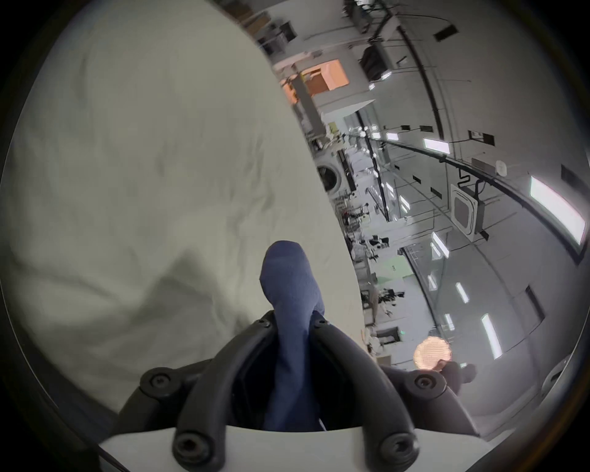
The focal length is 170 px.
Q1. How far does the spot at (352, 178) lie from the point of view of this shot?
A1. 205.6 cm

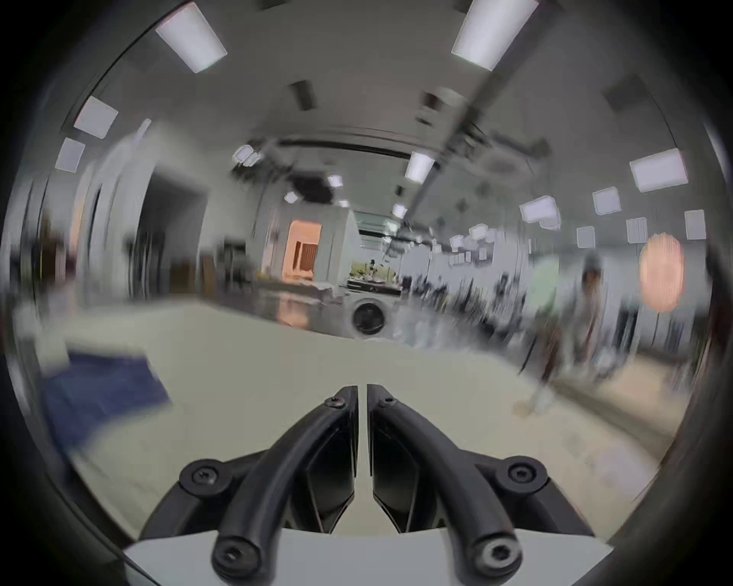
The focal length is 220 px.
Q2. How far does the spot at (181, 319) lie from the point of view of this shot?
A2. 89.4 cm

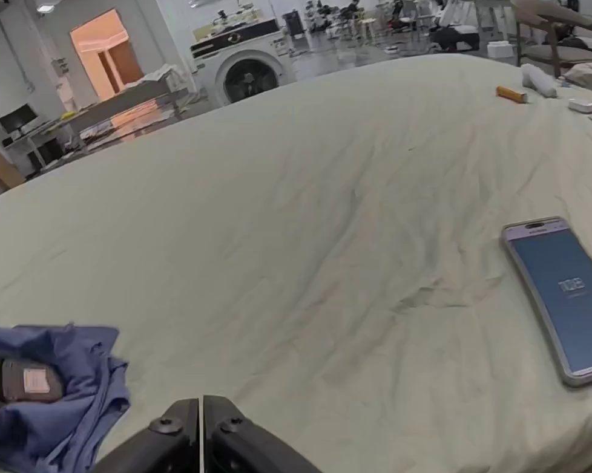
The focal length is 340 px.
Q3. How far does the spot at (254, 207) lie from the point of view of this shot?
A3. 42.7 cm

